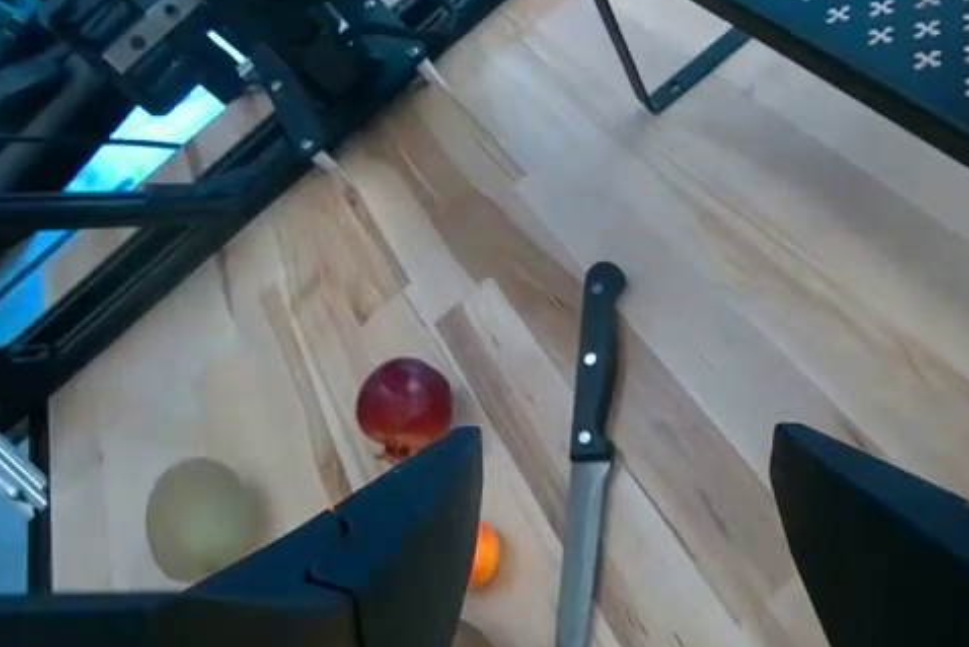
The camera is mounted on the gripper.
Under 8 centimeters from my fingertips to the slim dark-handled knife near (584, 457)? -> No
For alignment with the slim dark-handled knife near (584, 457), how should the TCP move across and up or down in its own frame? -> 0.8 centimeters to the left; 10.3 centimeters down
